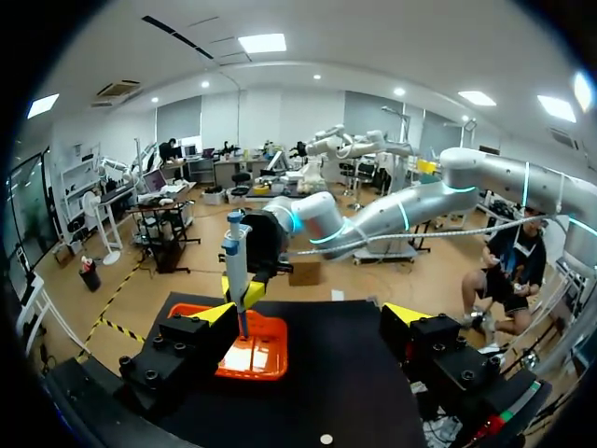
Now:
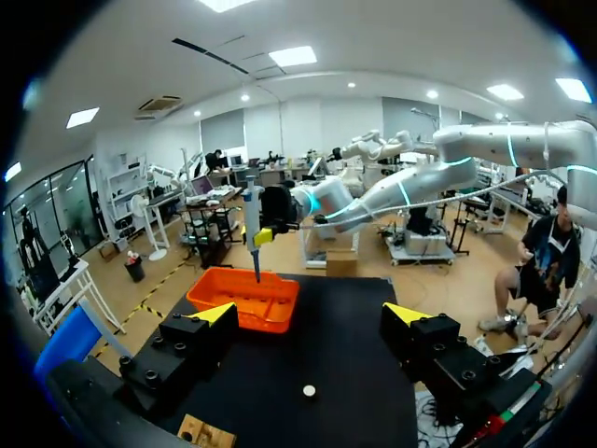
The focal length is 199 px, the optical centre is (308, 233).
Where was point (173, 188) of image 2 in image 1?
[126, 182]
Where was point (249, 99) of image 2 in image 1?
[209, 86]
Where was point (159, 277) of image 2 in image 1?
[115, 284]
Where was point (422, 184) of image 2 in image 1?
[424, 208]
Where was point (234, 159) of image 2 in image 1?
[188, 149]
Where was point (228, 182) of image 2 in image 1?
[181, 174]
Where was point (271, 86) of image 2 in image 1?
[234, 73]
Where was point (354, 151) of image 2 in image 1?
[322, 148]
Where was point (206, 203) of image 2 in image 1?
[159, 201]
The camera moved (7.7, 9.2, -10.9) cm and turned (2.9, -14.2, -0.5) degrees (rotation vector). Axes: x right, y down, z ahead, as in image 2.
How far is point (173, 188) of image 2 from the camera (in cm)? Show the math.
Same point in image 1: (126, 182)
Lens distortion: too large to triangulate
Depth by eye ≈ 284.9 cm
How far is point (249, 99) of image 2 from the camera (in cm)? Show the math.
Same point in image 1: (209, 86)
Lens distortion: too large to triangulate
Depth by eye ≈ 375.2 cm
